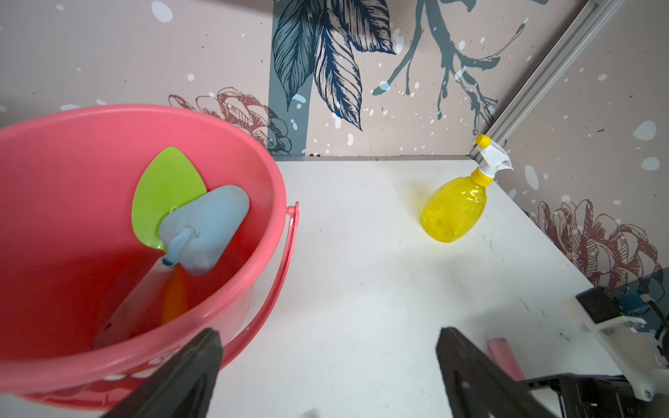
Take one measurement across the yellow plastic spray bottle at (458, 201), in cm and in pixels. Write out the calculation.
True span ≈ 18.2 cm
Edges: (432, 236), (501, 147)
Apparent span = √((501 − 432)² + (236 − 147)²) = 113 px
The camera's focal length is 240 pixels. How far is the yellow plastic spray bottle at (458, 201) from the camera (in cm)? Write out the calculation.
Depth = focal length × true span / apparent span = 240 × 18.2 / 113 = 38.7 cm
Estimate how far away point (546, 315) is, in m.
0.41
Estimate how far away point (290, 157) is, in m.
0.55
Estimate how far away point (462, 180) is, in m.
0.41
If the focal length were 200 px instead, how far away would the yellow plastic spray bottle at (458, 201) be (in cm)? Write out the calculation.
Depth = focal length × true span / apparent span = 200 × 18.2 / 113 = 32.2 cm
